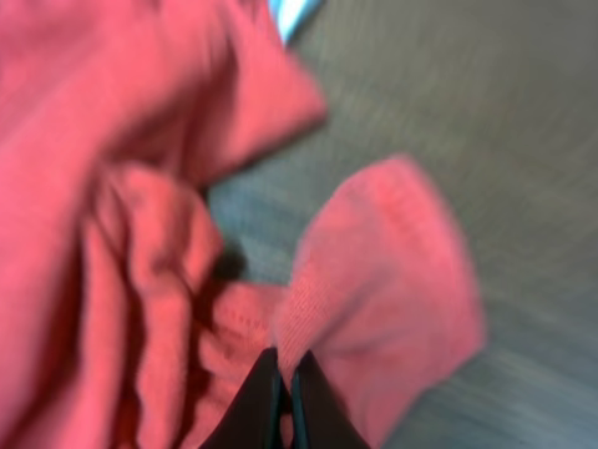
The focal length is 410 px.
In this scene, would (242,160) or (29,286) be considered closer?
(29,286)

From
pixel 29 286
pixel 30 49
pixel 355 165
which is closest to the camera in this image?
pixel 29 286

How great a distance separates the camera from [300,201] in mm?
147

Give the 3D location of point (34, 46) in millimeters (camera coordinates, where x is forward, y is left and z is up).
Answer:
(118, 79, 53)

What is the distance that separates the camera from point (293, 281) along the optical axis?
0.441ft

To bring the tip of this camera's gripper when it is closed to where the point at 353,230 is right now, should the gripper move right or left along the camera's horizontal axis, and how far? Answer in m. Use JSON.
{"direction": "right", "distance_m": 0.021}

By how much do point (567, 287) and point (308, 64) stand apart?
129mm

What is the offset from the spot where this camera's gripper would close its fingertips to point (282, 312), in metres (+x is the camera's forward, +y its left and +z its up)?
(0.030, 0.002, 0.007)

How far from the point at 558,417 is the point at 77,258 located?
0.158 meters

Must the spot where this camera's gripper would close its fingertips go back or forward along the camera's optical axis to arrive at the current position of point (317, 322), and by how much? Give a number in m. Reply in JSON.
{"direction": "forward", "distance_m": 0.026}

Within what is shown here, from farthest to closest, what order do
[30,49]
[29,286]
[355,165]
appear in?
[355,165] → [30,49] → [29,286]

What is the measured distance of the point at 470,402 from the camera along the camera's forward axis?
13.5 centimetres

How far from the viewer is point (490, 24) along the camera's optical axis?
0.580 ft

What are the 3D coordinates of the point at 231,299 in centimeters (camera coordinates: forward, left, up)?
(13.0, 2.2, -2.4)

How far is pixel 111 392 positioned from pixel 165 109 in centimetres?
7.7

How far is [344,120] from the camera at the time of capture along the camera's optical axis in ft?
0.516

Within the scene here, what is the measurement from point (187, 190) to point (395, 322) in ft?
0.253

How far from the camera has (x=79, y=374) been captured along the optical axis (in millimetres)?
100

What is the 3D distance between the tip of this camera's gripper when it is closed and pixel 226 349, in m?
0.033

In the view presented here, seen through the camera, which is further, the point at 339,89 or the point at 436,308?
the point at 339,89

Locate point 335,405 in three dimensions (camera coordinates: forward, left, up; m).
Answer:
(0.067, -0.006, -0.030)

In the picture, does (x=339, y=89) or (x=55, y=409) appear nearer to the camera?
(x=55, y=409)

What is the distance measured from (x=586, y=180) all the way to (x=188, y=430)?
0.171m

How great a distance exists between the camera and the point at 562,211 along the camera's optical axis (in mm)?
157

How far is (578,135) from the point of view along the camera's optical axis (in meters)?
0.166

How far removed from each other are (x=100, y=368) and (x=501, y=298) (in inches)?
5.14

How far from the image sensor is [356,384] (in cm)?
12.6
